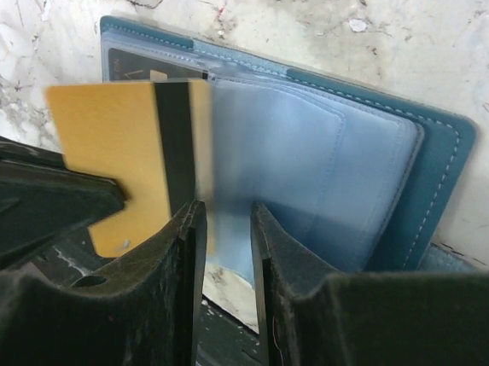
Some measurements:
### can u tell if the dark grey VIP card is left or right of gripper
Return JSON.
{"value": "left"}

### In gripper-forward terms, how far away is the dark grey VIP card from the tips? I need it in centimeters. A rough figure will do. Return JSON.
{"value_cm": 6}

